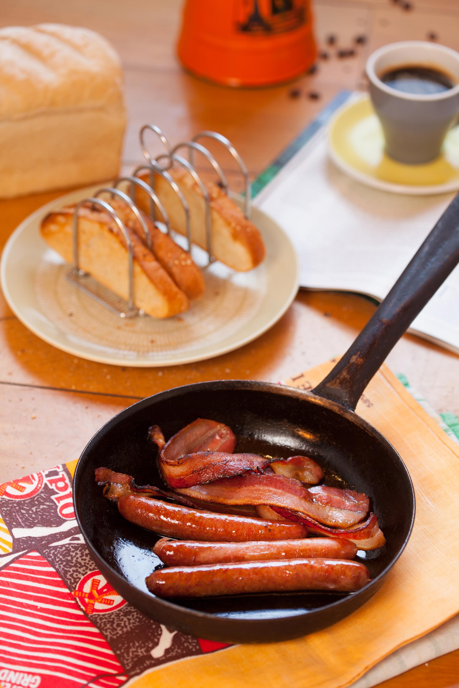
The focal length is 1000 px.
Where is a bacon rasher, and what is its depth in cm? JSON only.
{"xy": [272, 497], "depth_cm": 59.1}
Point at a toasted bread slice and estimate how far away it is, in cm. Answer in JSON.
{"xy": [115, 259], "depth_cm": 75.2}
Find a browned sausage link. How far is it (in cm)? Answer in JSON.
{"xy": [259, 577], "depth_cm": 54.2}
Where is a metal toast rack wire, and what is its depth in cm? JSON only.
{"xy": [155, 206], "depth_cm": 83.8}
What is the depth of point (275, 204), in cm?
91.1
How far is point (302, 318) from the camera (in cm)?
79.2
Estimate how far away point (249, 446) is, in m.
0.661
